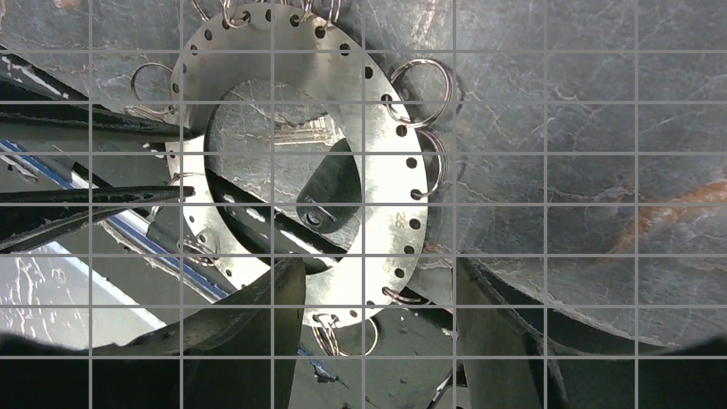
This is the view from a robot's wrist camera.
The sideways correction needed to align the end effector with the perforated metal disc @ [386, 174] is 0.3 centimetres to the right.
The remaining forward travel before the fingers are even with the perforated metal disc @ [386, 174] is 2.8 centimetres.
